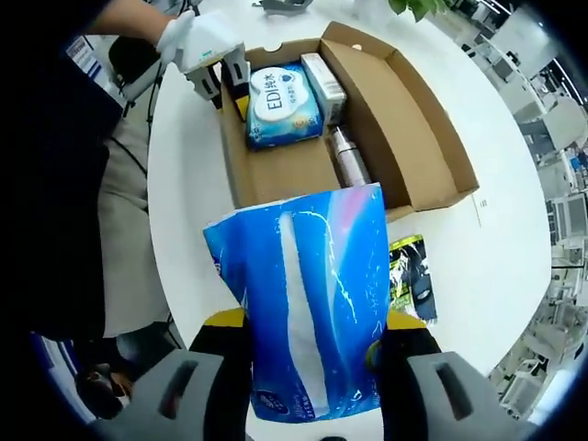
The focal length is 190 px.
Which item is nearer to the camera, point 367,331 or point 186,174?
point 367,331

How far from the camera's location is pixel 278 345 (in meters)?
0.072

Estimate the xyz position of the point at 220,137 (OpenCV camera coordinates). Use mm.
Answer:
(-140, -137, 260)

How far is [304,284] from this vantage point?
0.247ft

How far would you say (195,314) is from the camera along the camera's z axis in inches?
8.91

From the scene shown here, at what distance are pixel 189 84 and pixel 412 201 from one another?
46.5cm

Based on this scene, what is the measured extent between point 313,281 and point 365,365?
1.93 inches

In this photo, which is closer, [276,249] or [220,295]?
[276,249]

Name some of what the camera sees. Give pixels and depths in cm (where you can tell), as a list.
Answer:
- white round table (487, 248)
- EDI pack (277, 106): 20.6 cm
- soft blue plastic pack (303, 276): 7.6 cm
- potted plant (419, 7)
- shoe box (404, 138): 19.4 cm

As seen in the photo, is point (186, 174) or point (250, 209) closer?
point (250, 209)

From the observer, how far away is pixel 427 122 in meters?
0.244

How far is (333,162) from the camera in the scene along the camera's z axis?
26.1 cm

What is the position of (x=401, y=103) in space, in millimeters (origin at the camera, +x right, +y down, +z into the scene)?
(135, -178, 221)

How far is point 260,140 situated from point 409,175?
0.182m

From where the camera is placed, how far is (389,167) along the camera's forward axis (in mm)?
187

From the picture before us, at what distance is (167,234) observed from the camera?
0.238 meters

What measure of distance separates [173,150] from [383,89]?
0.347 m

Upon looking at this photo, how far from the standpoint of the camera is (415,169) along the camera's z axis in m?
0.187
